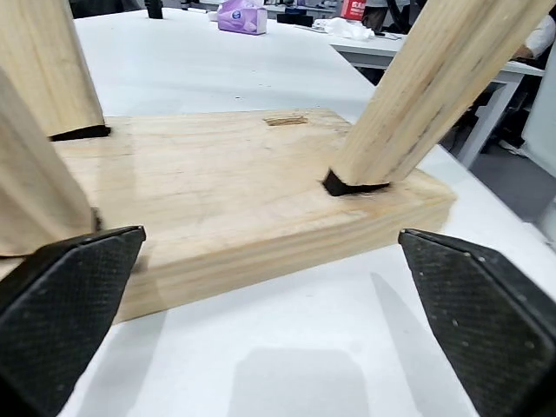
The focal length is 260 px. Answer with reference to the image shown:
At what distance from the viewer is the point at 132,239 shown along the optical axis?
88 millimetres

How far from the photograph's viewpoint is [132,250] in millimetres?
89
